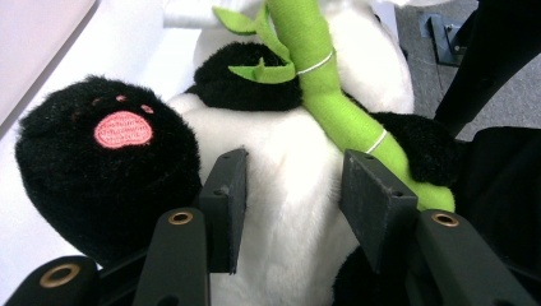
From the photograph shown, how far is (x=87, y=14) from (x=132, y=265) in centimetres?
29.7

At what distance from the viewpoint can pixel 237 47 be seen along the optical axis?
113mm

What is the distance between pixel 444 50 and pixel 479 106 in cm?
91.2

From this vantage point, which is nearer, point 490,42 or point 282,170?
point 282,170

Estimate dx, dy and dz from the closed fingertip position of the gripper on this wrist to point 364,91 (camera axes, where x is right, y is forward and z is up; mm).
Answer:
(36, 20, 38)

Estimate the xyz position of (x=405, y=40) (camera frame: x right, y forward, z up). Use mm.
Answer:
(579, 1185, 488)

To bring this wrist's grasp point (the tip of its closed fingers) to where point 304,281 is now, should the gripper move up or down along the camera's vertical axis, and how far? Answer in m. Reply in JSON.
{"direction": "down", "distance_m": 0.038}

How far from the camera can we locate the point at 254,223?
0.321 feet

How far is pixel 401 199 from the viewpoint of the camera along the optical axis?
0.220 feet

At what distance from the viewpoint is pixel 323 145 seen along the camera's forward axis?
3.95 inches

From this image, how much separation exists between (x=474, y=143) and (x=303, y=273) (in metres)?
0.369

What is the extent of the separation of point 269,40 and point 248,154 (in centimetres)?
4.6

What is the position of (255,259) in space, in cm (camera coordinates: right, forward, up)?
(-0.5, 10.1, -3.9)

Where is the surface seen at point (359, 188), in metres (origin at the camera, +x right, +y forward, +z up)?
(0.027, 0.083, -0.010)

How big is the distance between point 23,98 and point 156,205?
0.235m

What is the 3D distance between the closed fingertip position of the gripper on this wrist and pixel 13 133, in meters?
0.235

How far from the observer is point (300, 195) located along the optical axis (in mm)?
100

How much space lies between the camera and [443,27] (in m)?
1.213

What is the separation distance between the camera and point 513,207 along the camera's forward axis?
0.842 feet

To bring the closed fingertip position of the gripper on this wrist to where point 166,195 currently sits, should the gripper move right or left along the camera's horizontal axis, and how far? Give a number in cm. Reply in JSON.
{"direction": "left", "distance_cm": 3.9}

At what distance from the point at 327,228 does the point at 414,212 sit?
30 millimetres

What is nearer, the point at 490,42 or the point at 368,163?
the point at 368,163

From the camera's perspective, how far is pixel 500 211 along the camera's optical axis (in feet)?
0.855

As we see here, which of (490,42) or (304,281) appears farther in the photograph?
(490,42)

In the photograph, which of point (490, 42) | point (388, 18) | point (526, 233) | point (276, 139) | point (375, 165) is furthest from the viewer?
point (490, 42)

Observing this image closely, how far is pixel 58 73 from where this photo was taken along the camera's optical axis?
9.52 inches

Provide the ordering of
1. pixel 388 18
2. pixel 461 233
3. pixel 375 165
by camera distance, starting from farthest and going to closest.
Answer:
pixel 388 18 → pixel 375 165 → pixel 461 233
